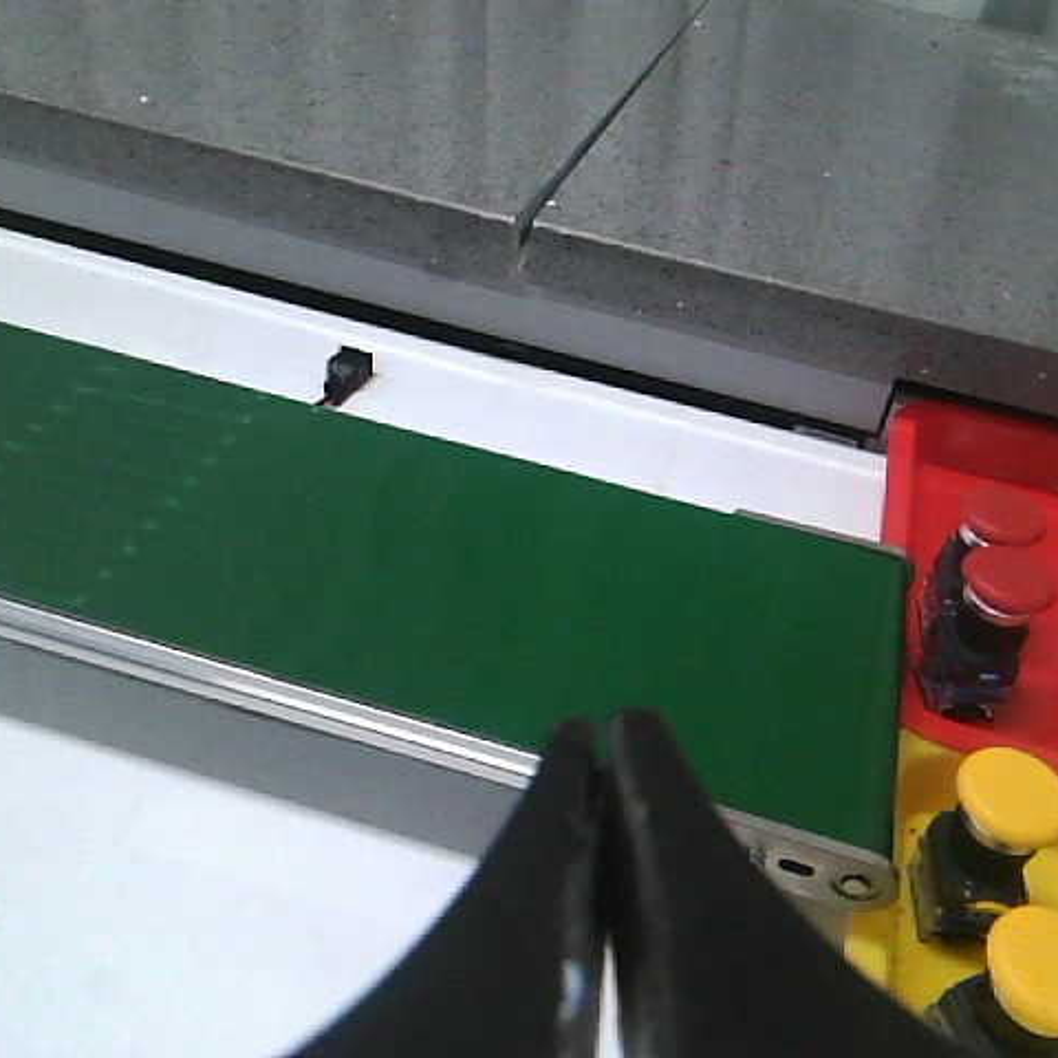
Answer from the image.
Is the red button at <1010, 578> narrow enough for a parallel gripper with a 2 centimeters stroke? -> no
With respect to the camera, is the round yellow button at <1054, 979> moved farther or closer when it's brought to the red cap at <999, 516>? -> farther
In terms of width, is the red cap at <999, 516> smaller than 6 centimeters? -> yes
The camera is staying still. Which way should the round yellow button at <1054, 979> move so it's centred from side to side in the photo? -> left
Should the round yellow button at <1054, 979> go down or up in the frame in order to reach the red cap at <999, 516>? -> up
